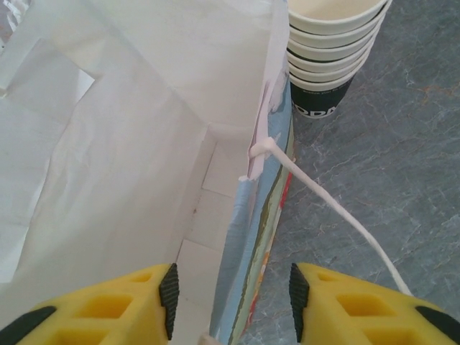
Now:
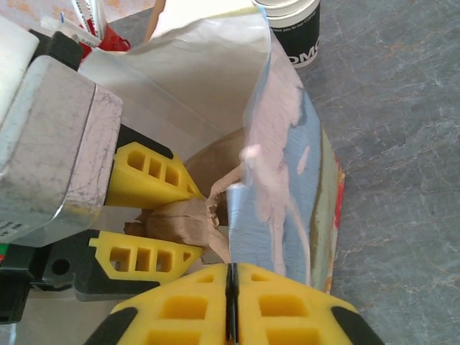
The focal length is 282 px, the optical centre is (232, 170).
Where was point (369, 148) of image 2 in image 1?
[425, 219]
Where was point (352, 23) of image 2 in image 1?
[374, 58]
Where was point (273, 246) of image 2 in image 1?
moved
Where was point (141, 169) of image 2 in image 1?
out of view
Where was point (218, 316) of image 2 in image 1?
on the gripper
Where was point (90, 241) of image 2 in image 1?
out of view
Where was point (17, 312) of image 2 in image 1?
moved
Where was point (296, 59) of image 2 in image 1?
[322, 112]
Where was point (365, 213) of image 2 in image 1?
[438, 301]
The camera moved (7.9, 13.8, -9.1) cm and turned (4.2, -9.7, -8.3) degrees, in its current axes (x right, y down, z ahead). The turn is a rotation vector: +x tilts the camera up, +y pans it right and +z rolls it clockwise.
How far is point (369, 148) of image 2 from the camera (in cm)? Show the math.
In image 1: (425, 219)
Lens distortion: small
Without the rotation = (425, 219) rotated by (-4.2, 9.7, 8.3) degrees = (497, 286)
Shift in y = 286 - 148 = 138 px
Pixels from centre = 286 - 170 = 116 px
Depth = (focal length * move down - pixels from centre * move ahead) / shift = (282 * 13.8 - 116 * (-9.1)) / 138 = (3891.6 - (-1055.6)) / 138 = 4947.2 / 138 = 35.8 cm
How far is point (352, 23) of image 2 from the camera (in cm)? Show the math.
In image 1: (374, 58)
Lens distortion: small
Without the rotation = (374, 58) rotated by (-4.2, 9.7, 8.3) degrees = (451, 97)
Shift in x = 451 - 352 = 99 px
Pixels from centre = 451 - 232 = 219 px
Depth = (focal length * move right - pixels from centre * move ahead) / shift = (282 * 7.9 - 219 * (-9.1)) / 99 = (2227.8 - (-1992.9)) / 99 = 4220.7 / 99 = 42.6 cm
